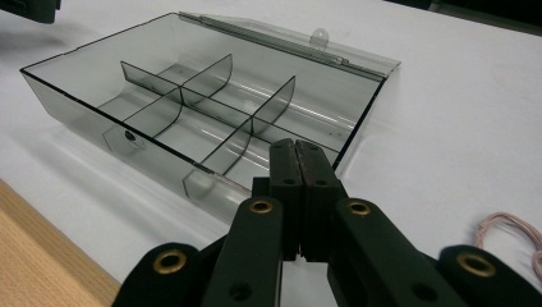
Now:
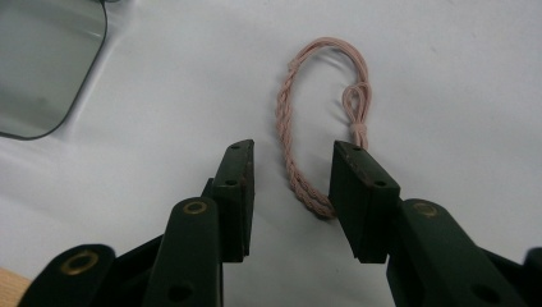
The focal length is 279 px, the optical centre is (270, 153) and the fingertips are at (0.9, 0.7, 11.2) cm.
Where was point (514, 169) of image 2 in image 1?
out of view
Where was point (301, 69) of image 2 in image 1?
[487, 229]
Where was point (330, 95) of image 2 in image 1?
[514, 256]
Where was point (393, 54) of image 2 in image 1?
out of view
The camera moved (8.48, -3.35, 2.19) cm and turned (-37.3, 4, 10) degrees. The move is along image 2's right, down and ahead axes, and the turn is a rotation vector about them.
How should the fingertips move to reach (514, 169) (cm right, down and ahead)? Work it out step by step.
Match in image 1: out of view, so can't triangulate
Estimated depth ≈ 11.9 cm
Right of the camera = (x − centre x) × depth ÷ focal length = (514 − 270) × 11.9 ÷ 279 = 10.4 cm
Down from the camera = (y − centre y) × depth ÷ focal length = (169 − 153) × 11.9 ÷ 279 = 0.7 cm
From the fingertips = (right, down, depth) − fingertips = (10.4, 0.7, 11.9) − (0.9, 0.7, 11.2) = (9.5, 0.0, 0.7) cm
Between the fingers? no
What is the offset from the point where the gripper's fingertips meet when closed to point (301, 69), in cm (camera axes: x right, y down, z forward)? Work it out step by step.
Match in image 1: (487, 229)
Lens distortion: small
With the camera's turn undone = (487, 229) rotated by (37.3, -4, -10) degrees = (467, 1)
Shift in x = 467 − 301 = 166 px
Pixels from centre = 467 − 270 = 197 px
Depth = (focal length × move right − pixels from centre × move ahead) ÷ shift = (279 × 8.48 − 197 × 2.19) ÷ 166 = (2365.92 − 431.43) ÷ 166 = 1934.49 ÷ 166 = 11.7 cm
Right of the camera = (x − centre x) × depth ÷ focal length = (301 − 270) × 11.7 ÷ 279 = 1.3 cm
Down from the camera = (y − centre y) × depth ÷ focal length = (69 − 153) × 11.7 ÷ 279 = -3.5 cm
From the fingertips = (right, down, depth) − fingertips = (1.3, -3.5, 11.7) − (0.9, 0.7, 11.2) = (0.4, -4.2, 0.5) cm
Between the fingers? no
